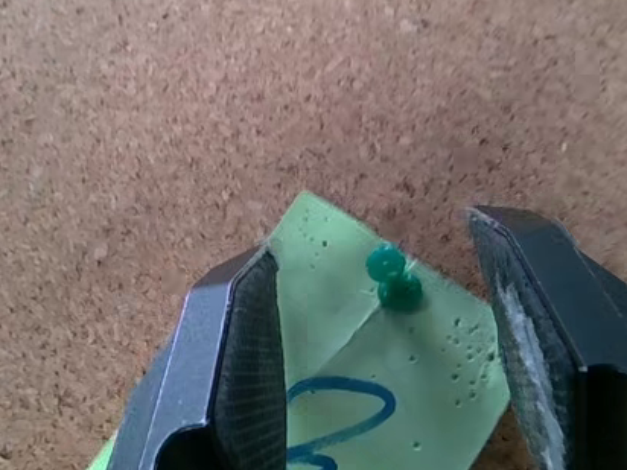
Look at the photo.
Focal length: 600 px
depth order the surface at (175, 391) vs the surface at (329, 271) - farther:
The surface at (329, 271).
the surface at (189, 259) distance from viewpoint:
12 centimeters.
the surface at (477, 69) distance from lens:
13 centimeters.
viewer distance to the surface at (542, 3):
14 centimeters.
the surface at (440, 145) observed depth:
13 centimeters.
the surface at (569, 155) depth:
12 centimeters.
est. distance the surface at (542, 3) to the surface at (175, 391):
12 centimeters.
